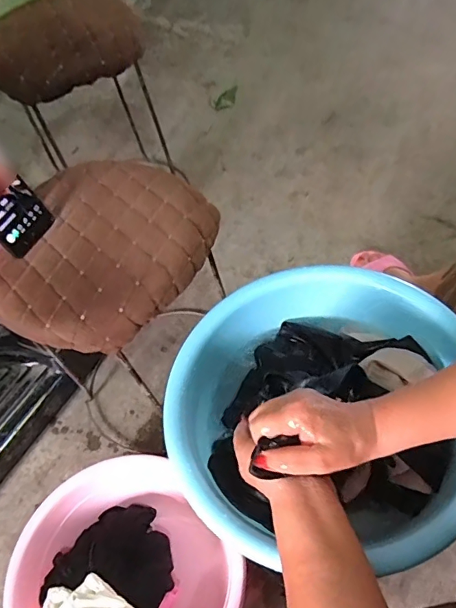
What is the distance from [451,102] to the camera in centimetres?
154.5

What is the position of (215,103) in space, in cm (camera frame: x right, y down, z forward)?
(-3.5, -60.4, 156.9)

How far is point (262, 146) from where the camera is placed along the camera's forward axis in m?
1.421

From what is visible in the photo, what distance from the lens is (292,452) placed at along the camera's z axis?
369 mm

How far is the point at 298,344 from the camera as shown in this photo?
1.911ft

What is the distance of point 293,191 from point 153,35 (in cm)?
91.1

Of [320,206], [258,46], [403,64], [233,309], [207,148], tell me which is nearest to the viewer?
[233,309]

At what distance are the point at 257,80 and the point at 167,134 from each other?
356 mm

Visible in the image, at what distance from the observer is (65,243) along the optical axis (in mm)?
632

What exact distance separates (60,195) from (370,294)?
0.439 meters

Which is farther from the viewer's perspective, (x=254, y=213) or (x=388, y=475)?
(x=254, y=213)

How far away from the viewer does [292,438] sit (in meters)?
0.380

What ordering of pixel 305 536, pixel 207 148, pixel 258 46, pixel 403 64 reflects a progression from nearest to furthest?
pixel 305 536, pixel 207 148, pixel 403 64, pixel 258 46

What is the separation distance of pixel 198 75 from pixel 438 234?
3.263 ft

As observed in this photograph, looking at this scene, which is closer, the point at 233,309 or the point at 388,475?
the point at 388,475

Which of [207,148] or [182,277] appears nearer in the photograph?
[182,277]

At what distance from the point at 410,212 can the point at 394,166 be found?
0.555 ft

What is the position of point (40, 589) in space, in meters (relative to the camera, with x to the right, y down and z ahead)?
(-0.292, 0.445, 0.676)

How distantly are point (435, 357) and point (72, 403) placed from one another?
0.762 m

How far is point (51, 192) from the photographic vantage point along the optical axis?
687 millimetres

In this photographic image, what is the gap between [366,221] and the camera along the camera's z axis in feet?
3.912

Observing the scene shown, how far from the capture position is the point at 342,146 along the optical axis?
1348mm

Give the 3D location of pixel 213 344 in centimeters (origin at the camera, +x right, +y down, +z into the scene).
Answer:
(-1.6, 5.2, 55.9)
